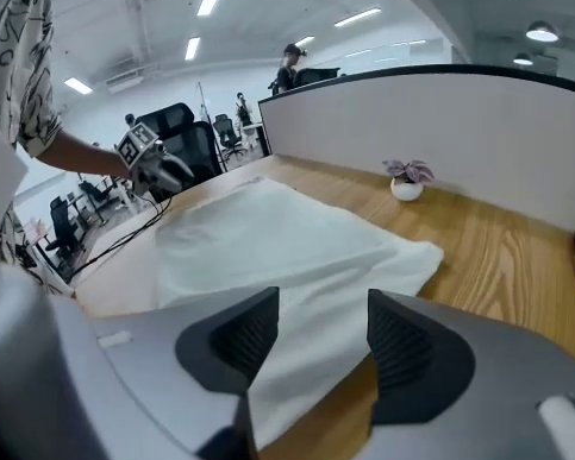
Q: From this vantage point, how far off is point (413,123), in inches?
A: 10.3 in or so.
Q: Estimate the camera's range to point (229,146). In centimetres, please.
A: Roughly 434.6 cm from the viewpoint.
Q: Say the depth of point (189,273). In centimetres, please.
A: The depth is 27.3 cm.
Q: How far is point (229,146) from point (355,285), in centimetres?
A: I get 495.7 cm.
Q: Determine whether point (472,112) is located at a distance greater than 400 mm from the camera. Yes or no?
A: no
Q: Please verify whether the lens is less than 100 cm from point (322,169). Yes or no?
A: yes
